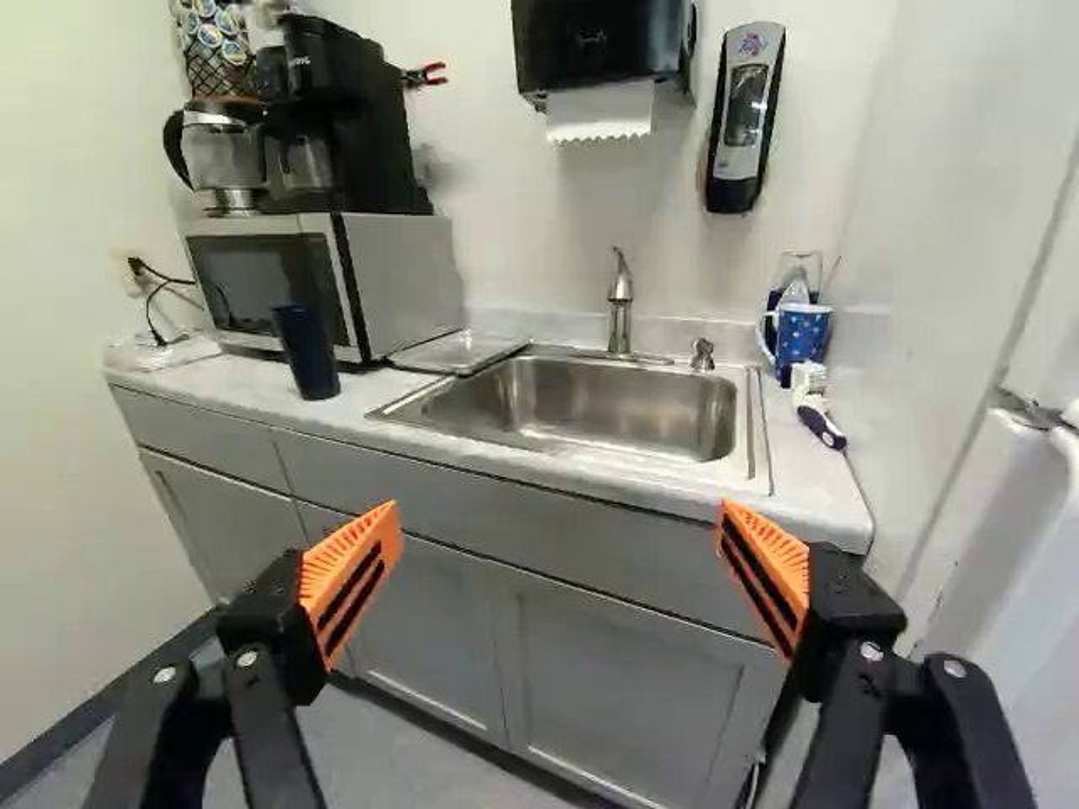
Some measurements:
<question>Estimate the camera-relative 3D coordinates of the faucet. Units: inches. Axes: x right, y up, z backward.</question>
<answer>5.5, 11.1, -34.9</answer>
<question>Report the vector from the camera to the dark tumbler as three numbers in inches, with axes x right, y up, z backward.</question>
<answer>-16.9, 6.3, -26.2</answer>
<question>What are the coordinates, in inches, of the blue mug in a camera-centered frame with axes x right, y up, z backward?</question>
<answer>17.2, 7.1, -28.4</answer>
